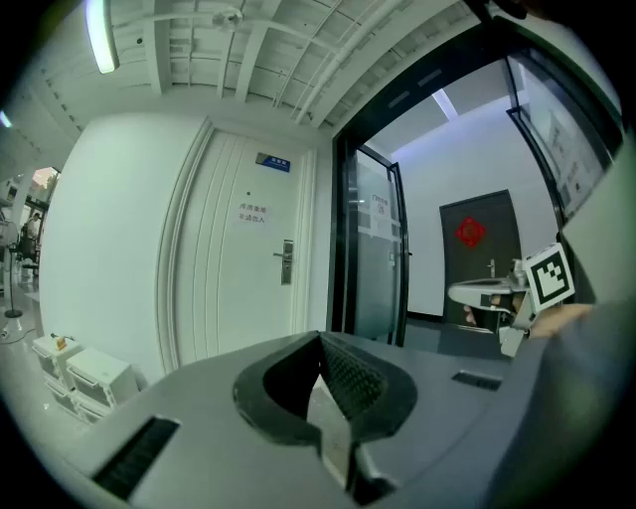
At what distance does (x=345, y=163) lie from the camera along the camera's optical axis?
1.439 meters

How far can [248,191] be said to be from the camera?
107.6 centimetres

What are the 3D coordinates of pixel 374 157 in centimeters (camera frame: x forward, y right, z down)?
(169.7, 70.1, -126.6)

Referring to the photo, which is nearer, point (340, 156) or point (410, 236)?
point (340, 156)

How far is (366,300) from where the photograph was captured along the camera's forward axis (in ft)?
4.202

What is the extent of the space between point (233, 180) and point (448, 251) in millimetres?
4460

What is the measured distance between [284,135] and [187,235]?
1311mm

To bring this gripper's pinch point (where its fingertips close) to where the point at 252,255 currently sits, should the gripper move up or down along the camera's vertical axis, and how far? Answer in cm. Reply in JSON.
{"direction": "up", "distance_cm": 4.2}

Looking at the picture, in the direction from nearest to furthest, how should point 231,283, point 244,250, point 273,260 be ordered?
point 231,283 < point 244,250 < point 273,260

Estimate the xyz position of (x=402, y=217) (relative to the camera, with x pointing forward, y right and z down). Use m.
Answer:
(1.702, 1.028, -0.464)

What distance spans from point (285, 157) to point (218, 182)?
26.77 inches

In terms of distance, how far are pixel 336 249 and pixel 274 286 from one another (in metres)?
0.603

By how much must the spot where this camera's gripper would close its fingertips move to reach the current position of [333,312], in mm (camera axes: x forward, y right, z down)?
(1089, 101, 434)

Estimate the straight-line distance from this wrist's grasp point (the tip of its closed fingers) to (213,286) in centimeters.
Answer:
106.1

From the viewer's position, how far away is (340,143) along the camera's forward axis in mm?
1579

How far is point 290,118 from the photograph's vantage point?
4.483ft

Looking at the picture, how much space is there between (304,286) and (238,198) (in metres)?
0.865

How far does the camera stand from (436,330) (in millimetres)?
2859

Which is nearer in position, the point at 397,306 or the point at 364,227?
the point at 364,227

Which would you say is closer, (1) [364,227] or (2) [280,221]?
(2) [280,221]

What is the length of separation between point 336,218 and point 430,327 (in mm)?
3784

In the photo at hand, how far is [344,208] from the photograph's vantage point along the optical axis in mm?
1369

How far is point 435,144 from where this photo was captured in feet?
10.884

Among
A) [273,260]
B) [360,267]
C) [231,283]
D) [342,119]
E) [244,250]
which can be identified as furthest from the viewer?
[342,119]

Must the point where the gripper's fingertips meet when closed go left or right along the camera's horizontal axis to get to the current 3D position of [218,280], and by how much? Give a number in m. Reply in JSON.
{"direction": "left", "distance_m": 0.697}

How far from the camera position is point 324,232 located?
1.356 meters

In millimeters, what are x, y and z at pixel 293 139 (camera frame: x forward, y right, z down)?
(1341, -281, -1211)
